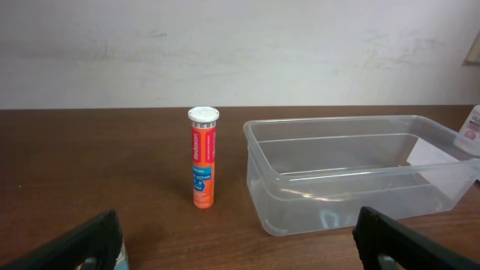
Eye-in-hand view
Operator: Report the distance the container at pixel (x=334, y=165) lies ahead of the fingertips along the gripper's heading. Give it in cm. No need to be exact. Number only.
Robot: 28
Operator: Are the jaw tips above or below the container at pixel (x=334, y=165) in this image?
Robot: below
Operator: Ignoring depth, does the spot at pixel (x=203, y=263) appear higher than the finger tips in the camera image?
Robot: no
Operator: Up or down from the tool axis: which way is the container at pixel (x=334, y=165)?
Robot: down
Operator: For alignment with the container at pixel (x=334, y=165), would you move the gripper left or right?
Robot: right
